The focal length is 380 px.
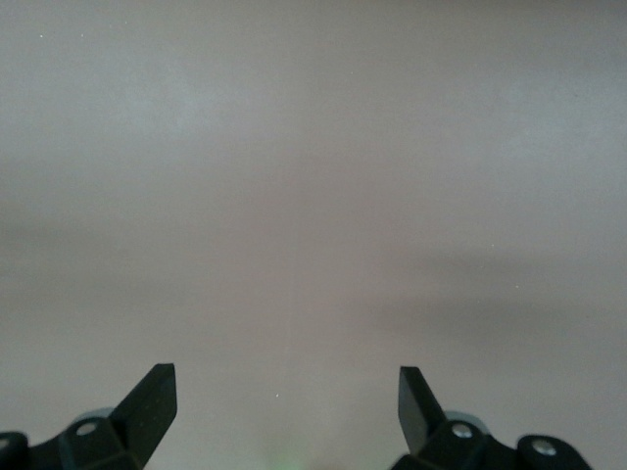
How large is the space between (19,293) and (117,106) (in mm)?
351

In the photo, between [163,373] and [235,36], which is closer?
[163,373]

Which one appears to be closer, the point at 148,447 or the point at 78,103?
the point at 148,447

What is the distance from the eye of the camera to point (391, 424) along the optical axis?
647mm

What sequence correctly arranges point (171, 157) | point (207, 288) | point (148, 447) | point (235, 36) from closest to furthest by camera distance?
point (148, 447) < point (235, 36) < point (171, 157) < point (207, 288)

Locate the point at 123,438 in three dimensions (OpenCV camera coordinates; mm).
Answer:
(-58, 61, 113)

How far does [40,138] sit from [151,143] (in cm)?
17.0

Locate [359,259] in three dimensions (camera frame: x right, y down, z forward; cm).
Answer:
(6.7, 3.6, 59.2)

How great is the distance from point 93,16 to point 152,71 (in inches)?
4.29

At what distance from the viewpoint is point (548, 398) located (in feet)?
2.06

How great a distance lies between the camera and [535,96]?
1.765 ft

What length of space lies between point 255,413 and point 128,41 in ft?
2.03

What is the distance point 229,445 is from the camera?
66.4 cm

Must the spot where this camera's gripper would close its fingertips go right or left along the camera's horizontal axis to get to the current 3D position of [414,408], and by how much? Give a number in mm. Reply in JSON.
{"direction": "right", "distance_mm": 43}

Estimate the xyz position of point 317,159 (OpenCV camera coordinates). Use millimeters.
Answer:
(3, -115, 563)

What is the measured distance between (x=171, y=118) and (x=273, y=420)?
20.49 inches

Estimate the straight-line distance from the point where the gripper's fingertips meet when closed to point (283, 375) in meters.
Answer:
0.50

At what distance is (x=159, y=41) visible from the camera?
537mm

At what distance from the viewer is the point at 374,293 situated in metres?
0.60

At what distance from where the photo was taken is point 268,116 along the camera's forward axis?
1.815 ft

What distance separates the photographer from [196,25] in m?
0.53

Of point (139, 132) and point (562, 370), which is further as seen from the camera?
point (562, 370)

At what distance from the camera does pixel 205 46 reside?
21.14 inches

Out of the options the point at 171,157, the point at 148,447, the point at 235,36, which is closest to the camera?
the point at 148,447

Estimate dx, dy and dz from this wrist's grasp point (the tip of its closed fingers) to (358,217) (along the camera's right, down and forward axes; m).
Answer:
(0.075, -0.088, 0.415)

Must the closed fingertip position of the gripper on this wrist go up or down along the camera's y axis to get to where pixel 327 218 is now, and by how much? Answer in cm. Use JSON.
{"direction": "up", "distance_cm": 8.7}

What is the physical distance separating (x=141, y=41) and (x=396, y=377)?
0.65 meters
